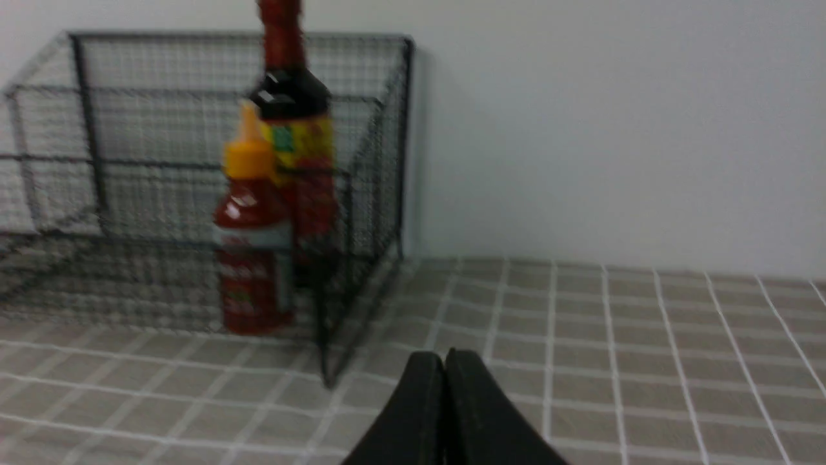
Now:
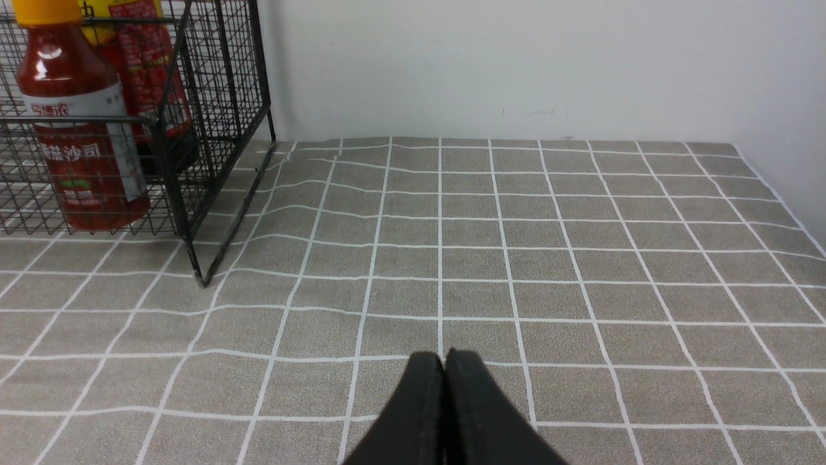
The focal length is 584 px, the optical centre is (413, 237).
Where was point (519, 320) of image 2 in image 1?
[626, 451]
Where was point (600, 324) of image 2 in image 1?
[711, 461]
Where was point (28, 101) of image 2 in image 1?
[218, 231]
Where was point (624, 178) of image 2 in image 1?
[744, 314]
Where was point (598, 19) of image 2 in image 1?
[713, 158]
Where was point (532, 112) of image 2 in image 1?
[646, 241]
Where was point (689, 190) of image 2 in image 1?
[814, 330]
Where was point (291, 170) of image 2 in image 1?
[413, 284]
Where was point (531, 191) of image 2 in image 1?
[645, 321]
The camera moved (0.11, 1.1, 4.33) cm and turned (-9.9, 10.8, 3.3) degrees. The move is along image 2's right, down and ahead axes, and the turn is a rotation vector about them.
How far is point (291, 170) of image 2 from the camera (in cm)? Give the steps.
Same point in image 1: (413, 284)
Lens distortion: small
Corrected for the turn = (413, 284) rotated by (9.9, -10.8, -3.3) degrees = (301, 186)
Parallax in y = 186 - 170 = 16 px
Pixels from centre = 186 - 237 = -51 px
Depth = (focal length · move down - pixels from centre · move ahead) / parallax = (584 · 1.1 - (-51) · 4.33) / 16 = (642.4 - (-220.83)) / 16 = 863.23 / 16 = 54.0 cm
